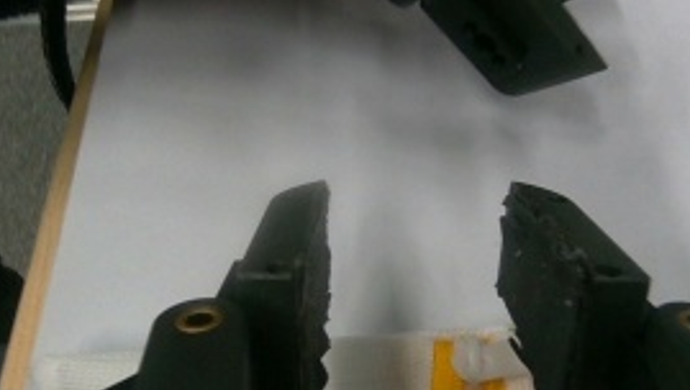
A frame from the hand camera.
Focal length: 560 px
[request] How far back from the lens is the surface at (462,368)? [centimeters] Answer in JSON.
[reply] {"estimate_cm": 11.7}
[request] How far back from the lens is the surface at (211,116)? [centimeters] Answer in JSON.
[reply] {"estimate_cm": 16.4}
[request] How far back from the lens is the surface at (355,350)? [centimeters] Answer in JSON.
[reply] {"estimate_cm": 12.5}
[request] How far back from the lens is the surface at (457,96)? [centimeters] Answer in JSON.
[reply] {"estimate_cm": 16.2}
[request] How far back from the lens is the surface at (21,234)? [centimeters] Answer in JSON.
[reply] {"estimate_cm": 94.3}
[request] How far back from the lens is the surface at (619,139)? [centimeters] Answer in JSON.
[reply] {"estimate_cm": 15.1}
